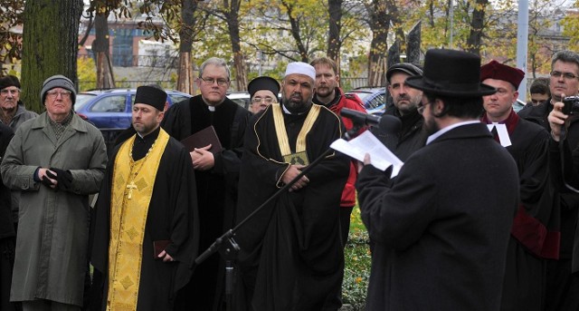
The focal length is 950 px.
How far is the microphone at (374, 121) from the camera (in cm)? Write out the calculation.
Opposite edges: (340, 114), (400, 125)
Physical size across the line of sight ≈ 31.1 cm
Size in the image = √((400 − 340)² + (125 − 114)²) = 61 px
Distance from the camera = focal length × physical size ÷ size in the image = 950 × 31.1 ÷ 61 = 484.3 cm
